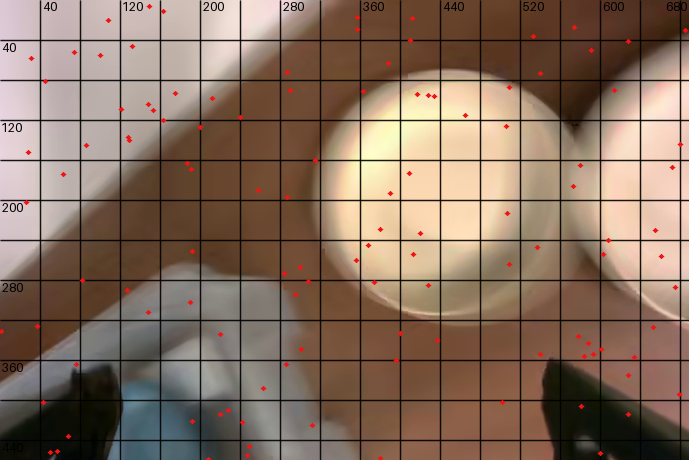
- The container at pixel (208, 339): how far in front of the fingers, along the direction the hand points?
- about 33.9 centimetres
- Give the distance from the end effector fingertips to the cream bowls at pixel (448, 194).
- about 33.1 centimetres
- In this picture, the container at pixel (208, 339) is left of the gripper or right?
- left
